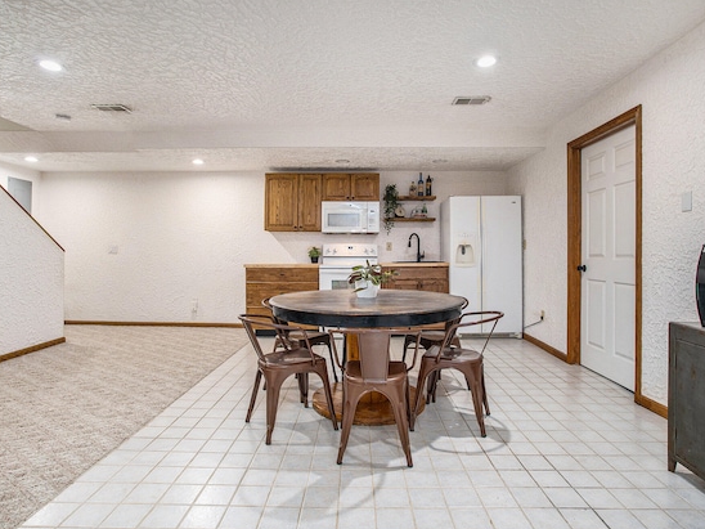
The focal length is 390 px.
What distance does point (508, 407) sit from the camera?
274 cm

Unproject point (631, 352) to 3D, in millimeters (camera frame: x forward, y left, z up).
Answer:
(3045, -2176, -683)

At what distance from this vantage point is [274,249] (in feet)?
19.2

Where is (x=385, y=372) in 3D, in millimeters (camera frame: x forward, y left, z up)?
(2043, -171, -559)

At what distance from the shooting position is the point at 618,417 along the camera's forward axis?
8.40ft

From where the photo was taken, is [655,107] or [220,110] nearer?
[655,107]

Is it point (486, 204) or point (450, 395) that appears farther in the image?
point (486, 204)

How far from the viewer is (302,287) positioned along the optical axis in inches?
208

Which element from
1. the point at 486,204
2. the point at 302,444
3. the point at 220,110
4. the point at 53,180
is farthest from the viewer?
the point at 53,180

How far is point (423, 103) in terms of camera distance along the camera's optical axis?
11.8 ft

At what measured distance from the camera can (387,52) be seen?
266cm

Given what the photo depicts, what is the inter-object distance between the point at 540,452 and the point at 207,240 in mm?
5140

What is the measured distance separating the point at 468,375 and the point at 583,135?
8.45ft

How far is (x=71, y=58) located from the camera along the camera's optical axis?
9.28ft

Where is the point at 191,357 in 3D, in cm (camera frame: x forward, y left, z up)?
(417, 169, -97)

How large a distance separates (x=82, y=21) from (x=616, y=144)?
3.89 m

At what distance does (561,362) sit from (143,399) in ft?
12.2

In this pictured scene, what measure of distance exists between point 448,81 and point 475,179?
2817 millimetres

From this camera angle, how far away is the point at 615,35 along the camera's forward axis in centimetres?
242

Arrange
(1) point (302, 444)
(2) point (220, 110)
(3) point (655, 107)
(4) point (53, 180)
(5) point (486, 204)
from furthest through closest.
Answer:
1. (4) point (53, 180)
2. (5) point (486, 204)
3. (2) point (220, 110)
4. (3) point (655, 107)
5. (1) point (302, 444)

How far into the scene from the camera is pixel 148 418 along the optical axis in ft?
8.59

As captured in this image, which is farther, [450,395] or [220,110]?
[220,110]

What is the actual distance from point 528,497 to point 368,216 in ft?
13.3
